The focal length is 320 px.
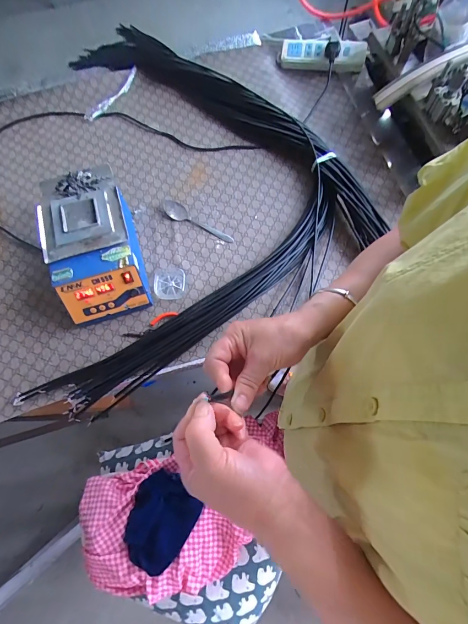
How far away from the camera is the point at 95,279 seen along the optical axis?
51.5cm

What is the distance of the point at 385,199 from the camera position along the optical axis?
621 mm

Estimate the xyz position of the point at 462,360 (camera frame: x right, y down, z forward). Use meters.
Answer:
(0.135, 0.029, 0.188)

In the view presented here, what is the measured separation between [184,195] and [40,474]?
40.43 inches

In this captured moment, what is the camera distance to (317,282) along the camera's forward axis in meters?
0.590

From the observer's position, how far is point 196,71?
573 mm

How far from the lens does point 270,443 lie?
0.605 metres

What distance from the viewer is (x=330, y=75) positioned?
593 mm

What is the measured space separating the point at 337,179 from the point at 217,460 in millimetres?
551

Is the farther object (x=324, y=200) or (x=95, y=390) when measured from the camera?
(x=324, y=200)

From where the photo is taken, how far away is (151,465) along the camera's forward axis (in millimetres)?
573

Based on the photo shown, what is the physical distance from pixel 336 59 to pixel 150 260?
0.493 metres

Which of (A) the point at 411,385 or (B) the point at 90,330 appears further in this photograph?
(B) the point at 90,330

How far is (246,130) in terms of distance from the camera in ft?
2.018

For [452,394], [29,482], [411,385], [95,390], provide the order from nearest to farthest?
1. [452,394]
2. [411,385]
3. [95,390]
4. [29,482]

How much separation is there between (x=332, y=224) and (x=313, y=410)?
1.333 ft

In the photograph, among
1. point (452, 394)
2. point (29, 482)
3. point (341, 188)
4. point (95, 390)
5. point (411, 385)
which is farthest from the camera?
point (29, 482)

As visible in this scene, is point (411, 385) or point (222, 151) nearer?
point (411, 385)

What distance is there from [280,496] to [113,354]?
1.343 feet

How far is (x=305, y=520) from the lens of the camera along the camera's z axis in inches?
8.84

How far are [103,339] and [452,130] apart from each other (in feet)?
2.328

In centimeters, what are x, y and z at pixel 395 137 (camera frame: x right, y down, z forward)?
(32.8, -35.4, 64.4)

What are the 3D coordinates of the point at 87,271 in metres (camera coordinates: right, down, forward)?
(-0.236, -0.065, 0.510)
